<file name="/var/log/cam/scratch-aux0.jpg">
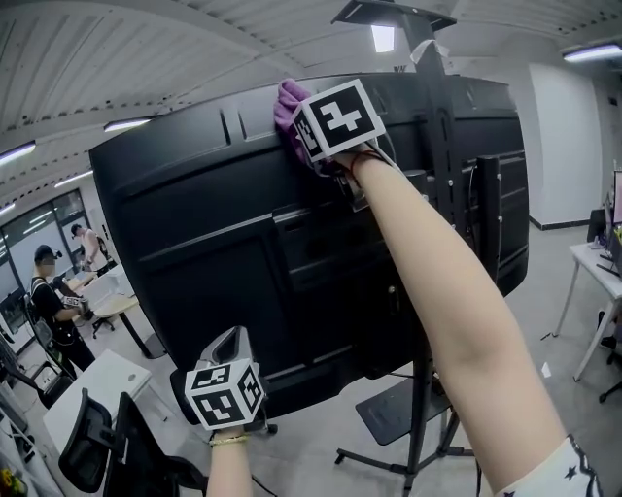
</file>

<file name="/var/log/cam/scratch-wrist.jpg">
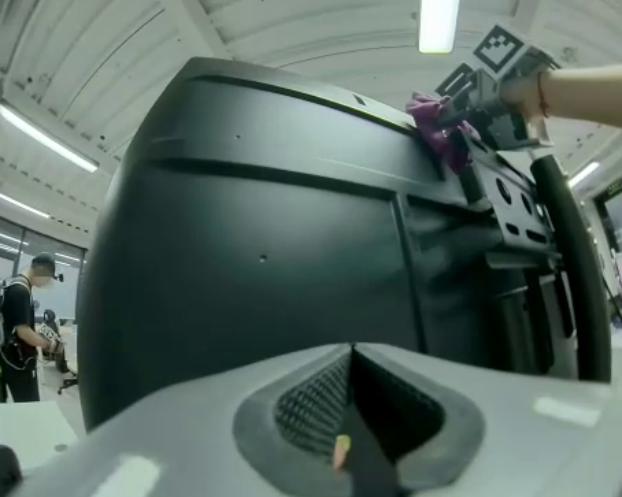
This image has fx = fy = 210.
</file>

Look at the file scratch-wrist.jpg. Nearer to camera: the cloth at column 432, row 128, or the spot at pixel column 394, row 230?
Looks like the spot at pixel column 394, row 230.

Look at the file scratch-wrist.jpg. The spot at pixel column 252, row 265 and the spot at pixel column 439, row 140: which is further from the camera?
My answer is the spot at pixel column 439, row 140.

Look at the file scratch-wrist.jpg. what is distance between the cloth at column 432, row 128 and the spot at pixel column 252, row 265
About 333 millimetres apart.

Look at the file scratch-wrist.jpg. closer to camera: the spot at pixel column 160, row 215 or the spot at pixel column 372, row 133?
The spot at pixel column 160, row 215, it seems.

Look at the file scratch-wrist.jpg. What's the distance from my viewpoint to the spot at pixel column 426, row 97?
About 273 millimetres from the camera.

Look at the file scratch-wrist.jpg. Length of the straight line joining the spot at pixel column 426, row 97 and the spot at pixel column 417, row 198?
About 227 millimetres apart.

